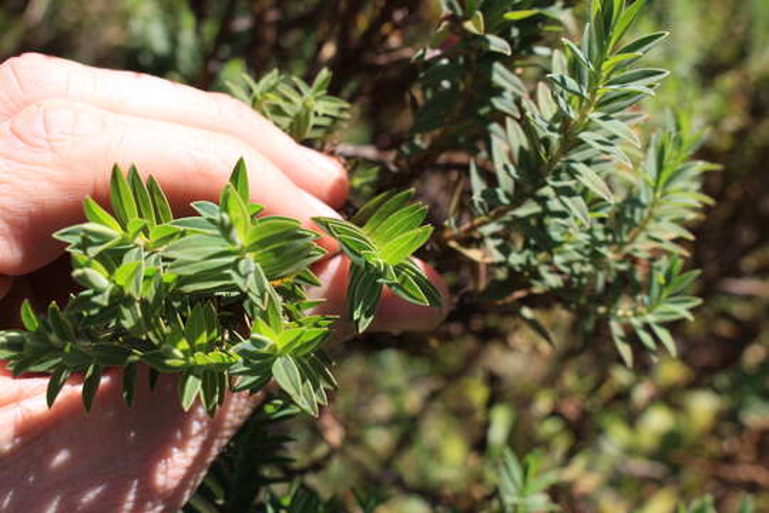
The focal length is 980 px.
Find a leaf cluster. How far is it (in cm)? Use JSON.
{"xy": [294, 103], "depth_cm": 25.4}
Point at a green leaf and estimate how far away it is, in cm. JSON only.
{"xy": [363, 295], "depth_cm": 20.8}
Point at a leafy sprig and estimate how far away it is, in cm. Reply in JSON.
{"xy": [383, 254], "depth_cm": 20.9}
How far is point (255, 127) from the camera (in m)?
0.243
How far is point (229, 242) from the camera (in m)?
0.186
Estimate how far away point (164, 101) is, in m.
0.241
